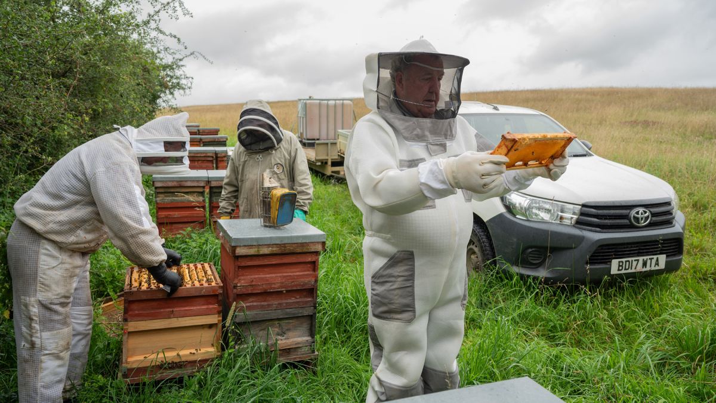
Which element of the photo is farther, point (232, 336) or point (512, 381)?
point (232, 336)

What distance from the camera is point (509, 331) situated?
368 centimetres

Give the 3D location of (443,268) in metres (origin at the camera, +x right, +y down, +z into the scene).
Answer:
(0.36, 0.28, 2.22)

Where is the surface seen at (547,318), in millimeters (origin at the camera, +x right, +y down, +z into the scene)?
(1510, 932, 4148)

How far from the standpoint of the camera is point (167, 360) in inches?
117

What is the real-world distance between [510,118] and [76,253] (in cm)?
451

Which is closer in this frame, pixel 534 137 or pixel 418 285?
pixel 534 137

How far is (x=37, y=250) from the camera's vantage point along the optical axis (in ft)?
8.86

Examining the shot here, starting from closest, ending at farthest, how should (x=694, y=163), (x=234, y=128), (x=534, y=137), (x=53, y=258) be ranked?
(x=534, y=137) < (x=53, y=258) < (x=694, y=163) < (x=234, y=128)

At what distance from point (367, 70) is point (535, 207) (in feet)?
8.43

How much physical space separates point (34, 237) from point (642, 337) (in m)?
3.96

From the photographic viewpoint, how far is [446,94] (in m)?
2.33

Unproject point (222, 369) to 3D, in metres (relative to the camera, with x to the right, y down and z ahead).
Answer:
(-0.78, 0.96, 2.99)

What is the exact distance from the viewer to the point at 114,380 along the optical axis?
9.86ft

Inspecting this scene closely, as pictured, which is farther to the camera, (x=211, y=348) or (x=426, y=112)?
(x=211, y=348)

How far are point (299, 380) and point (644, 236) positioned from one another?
10.0 ft

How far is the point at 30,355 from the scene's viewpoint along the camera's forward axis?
8.96 ft

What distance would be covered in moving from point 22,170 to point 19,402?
3.13 meters

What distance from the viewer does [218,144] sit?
35.0 ft

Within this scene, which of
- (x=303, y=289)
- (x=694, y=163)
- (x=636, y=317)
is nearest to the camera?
(x=303, y=289)

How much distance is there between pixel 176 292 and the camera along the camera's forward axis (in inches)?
115

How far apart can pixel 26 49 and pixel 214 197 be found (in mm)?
2310

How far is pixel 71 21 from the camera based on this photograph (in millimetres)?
5336
